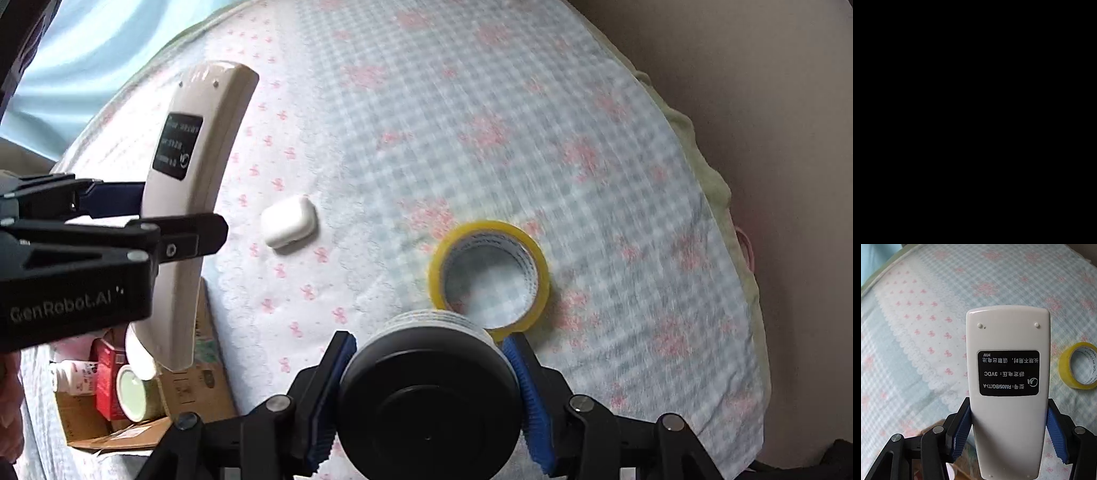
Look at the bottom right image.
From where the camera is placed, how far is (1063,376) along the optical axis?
0.875ft

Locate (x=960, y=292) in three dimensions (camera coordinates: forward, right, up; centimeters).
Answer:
(34.8, -5.3, 17.2)

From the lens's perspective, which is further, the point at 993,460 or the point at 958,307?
the point at 958,307

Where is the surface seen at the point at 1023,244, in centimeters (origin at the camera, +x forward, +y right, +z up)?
(35.9, 11.9, 37.8)

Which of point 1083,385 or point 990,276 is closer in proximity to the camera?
point 1083,385

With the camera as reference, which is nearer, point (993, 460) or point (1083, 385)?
point (993, 460)

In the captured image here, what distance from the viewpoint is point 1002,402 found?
0.098m

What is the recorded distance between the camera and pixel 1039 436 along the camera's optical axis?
0.098 meters

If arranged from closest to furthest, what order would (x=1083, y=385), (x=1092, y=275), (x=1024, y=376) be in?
(x=1024, y=376) < (x=1083, y=385) < (x=1092, y=275)

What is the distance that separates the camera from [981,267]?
35.5cm

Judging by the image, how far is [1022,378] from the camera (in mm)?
93

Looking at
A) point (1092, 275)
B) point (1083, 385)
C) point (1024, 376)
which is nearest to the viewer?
point (1024, 376)

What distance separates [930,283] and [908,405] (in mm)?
318

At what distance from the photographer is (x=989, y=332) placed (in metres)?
0.095

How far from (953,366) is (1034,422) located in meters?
0.247

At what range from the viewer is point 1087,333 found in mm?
297

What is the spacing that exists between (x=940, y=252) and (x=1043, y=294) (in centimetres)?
35.3

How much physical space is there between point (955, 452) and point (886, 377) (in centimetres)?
34.9

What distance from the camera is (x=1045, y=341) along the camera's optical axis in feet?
0.290

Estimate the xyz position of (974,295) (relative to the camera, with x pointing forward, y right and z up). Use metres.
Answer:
(0.342, -0.016, 0.161)

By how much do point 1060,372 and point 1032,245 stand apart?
41.1 centimetres

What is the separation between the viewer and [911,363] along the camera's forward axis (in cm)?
33.3

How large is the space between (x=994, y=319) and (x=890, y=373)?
34.3cm
